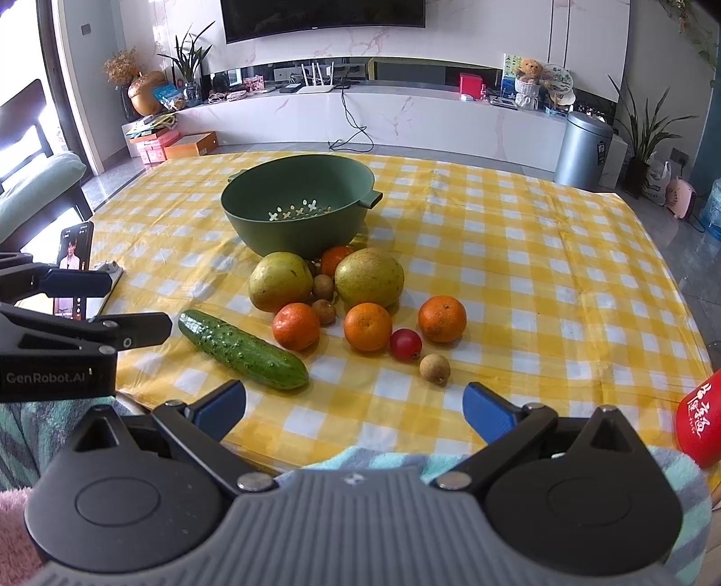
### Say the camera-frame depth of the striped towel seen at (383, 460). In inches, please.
around 8.4 inches

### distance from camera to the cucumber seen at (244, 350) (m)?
around 0.285 metres

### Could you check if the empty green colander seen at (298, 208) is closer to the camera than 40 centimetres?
no

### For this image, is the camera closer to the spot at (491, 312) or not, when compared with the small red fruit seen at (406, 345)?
no

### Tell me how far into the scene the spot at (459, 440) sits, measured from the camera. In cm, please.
around 25.5 centimetres

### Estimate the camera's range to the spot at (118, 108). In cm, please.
around 192.2 centimetres

